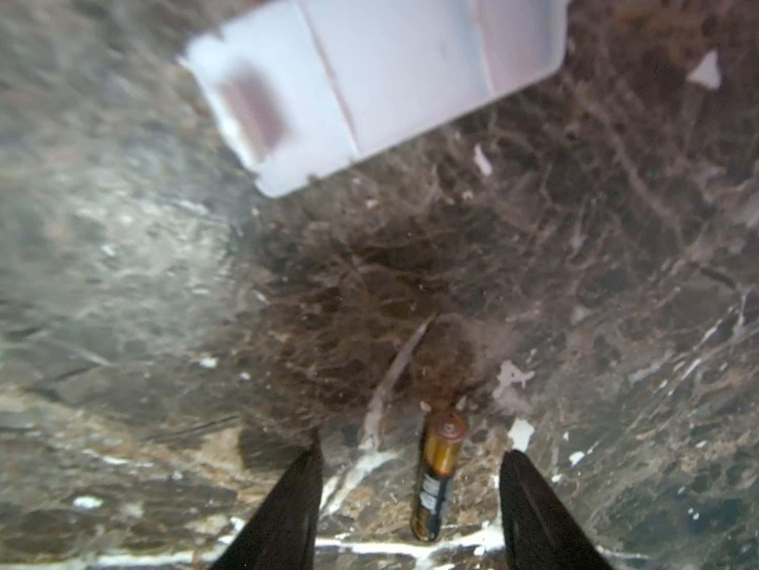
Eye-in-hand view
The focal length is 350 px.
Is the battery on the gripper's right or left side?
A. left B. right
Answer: B. right
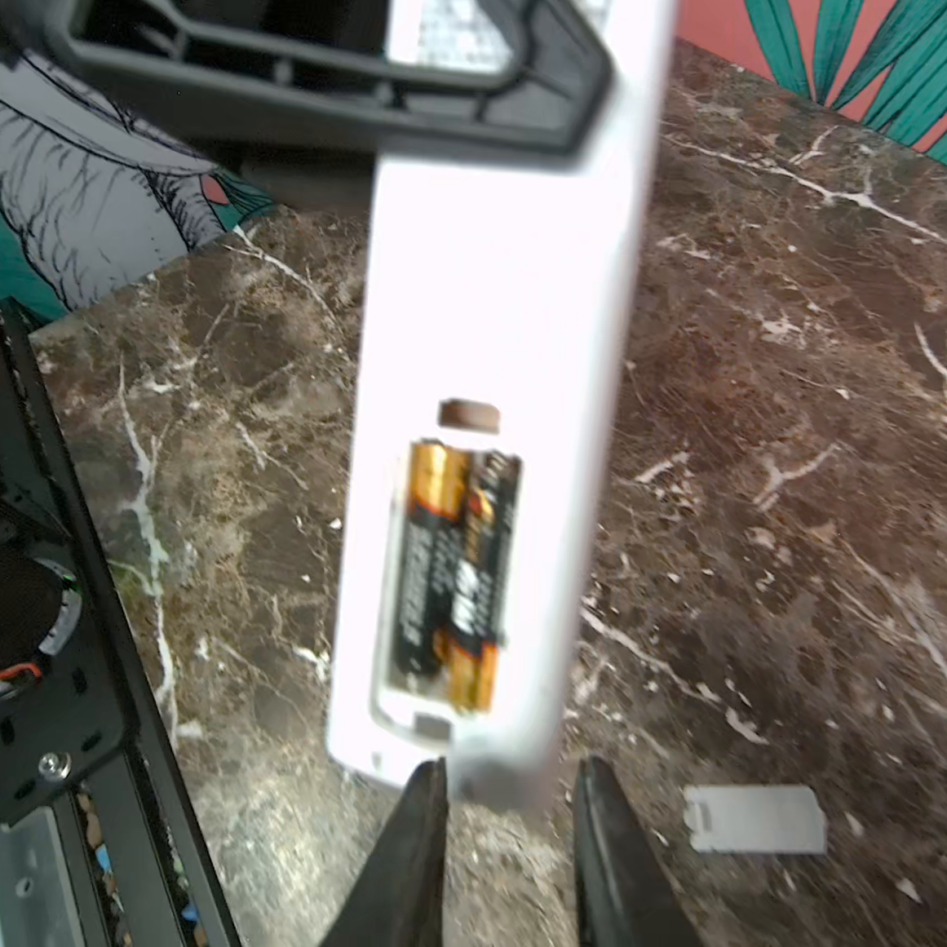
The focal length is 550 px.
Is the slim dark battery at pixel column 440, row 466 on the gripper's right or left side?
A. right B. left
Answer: B. left
